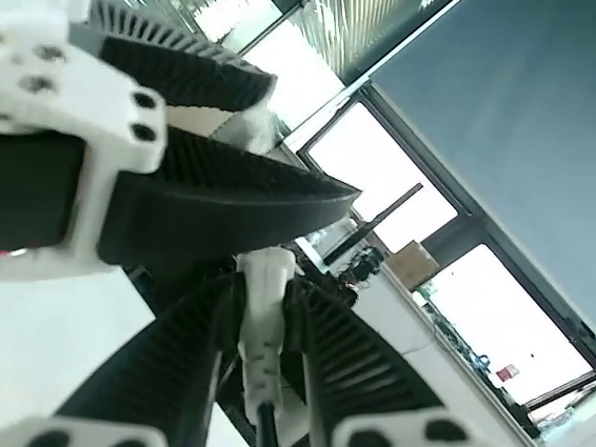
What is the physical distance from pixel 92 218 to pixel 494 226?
2.196m

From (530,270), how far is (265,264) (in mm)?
2172

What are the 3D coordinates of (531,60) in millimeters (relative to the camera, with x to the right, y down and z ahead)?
(945, -663, 1972)

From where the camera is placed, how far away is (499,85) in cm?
199.6

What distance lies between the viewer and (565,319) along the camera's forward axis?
2040mm

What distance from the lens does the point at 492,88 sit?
200.2 cm

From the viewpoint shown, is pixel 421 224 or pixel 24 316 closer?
pixel 24 316

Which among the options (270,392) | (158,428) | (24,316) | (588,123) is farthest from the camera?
(588,123)

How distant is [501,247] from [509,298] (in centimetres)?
24.9

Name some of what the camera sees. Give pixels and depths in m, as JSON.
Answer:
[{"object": "small white two-prong plug", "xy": [262, 332], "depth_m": 0.122}]

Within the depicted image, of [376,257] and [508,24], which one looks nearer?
[376,257]

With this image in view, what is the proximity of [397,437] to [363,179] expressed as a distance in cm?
224.2

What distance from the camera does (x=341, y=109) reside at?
7.616 ft

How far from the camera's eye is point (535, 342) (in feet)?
7.116

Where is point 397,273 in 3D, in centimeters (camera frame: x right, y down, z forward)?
(46.7, 23.7, 227.8)

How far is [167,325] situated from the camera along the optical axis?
0.344 feet

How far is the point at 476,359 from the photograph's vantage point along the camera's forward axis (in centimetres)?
220.5

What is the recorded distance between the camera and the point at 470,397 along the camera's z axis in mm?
2137
